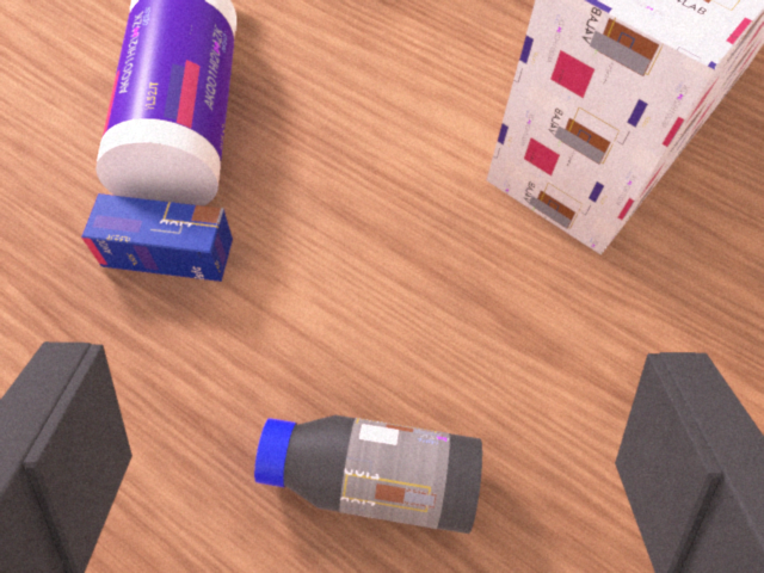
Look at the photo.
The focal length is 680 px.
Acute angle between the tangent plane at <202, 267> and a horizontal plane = 90°
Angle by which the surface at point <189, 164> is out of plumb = 0°
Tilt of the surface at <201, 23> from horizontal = 37°
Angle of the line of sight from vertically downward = 28°
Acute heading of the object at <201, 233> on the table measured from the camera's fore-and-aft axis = 86°
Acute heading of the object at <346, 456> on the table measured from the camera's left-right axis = 9°
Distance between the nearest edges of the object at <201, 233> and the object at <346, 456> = 9.3 cm
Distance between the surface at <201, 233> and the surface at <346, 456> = 14.5 cm
